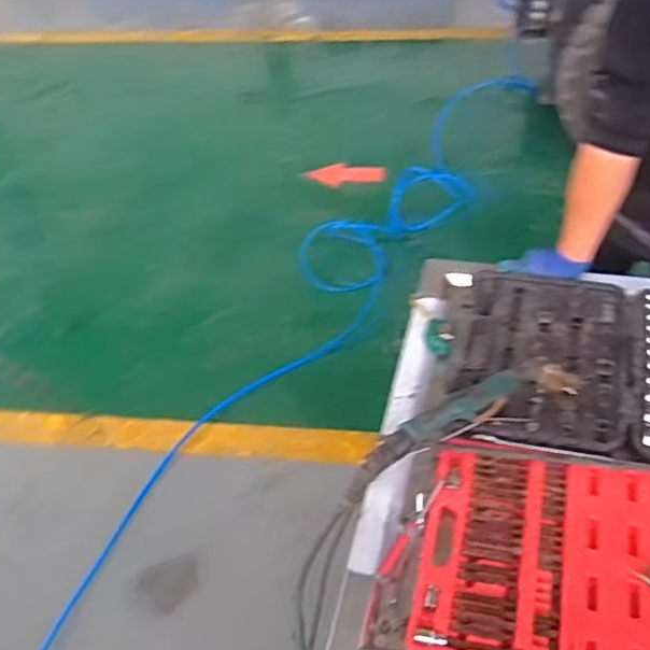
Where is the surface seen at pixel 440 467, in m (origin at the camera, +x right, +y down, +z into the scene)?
(0.159, 0.196, 0.941)

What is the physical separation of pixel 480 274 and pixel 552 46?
126.1 cm

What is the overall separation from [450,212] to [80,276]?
1223mm

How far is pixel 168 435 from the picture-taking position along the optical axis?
2.054m

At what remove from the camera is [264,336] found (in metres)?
2.258

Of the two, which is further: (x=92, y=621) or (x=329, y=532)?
(x=92, y=621)

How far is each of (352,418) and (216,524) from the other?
54.0 centimetres

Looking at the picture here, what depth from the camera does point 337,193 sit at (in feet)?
8.492

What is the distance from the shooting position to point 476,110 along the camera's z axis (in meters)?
2.479

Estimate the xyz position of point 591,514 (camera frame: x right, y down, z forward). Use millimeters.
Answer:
(338, 240, 854)

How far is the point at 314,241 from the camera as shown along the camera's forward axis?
2258 millimetres

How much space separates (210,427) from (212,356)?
369 mm

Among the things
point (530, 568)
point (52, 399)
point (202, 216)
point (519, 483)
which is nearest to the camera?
point (530, 568)

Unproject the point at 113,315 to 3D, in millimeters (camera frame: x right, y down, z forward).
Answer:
(-687, -20, 2350)

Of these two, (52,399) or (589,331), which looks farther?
(52,399)

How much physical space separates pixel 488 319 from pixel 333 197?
1551 mm

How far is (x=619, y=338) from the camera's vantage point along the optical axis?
103.3cm

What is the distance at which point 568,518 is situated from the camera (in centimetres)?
85.5

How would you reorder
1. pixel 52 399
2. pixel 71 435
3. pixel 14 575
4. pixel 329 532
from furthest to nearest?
pixel 52 399 > pixel 71 435 > pixel 14 575 > pixel 329 532

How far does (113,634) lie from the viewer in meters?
1.476

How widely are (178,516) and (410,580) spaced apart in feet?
3.484

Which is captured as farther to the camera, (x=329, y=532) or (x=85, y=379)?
(x=85, y=379)

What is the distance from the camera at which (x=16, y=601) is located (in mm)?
1771
